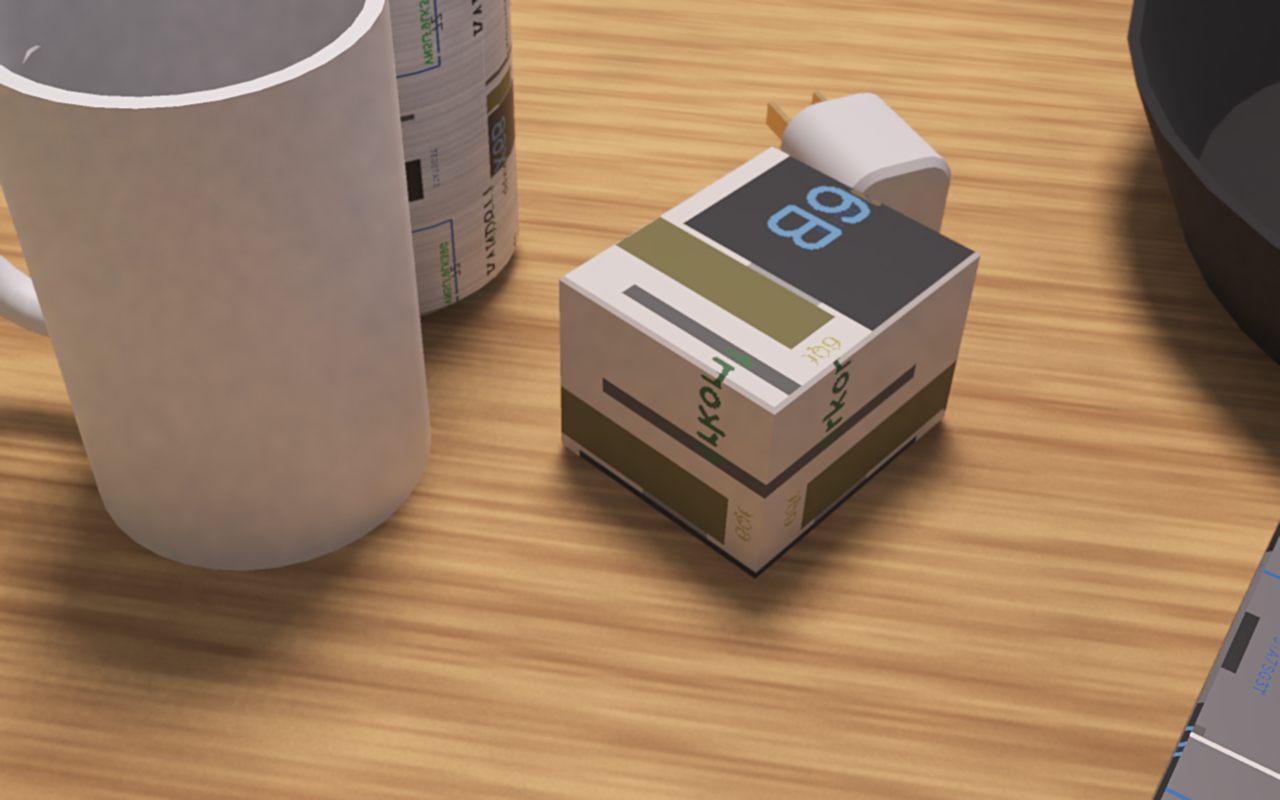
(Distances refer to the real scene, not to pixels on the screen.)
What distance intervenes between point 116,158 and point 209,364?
0.139 ft

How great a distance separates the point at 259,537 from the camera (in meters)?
0.29

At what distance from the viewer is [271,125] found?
23.1 cm

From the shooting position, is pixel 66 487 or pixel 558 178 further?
pixel 558 178

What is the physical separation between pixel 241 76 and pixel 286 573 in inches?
3.82

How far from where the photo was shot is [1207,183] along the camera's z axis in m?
0.32

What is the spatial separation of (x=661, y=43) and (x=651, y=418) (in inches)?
7.38

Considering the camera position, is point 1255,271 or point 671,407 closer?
point 671,407

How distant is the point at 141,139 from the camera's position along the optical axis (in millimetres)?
225

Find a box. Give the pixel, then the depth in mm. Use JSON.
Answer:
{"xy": [761, 353], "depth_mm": 274}

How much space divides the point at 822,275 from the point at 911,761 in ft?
0.30

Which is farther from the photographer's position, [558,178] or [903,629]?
[558,178]

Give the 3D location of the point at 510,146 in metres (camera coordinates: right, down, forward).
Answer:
(-0.029, -0.057, 0.340)

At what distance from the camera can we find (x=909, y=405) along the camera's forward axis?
1.015 feet

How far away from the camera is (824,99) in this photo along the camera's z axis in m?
0.37

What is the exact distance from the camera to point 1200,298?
0.36m

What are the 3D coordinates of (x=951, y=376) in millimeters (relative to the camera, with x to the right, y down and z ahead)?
(66, -5, 319)

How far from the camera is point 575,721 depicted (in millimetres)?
269
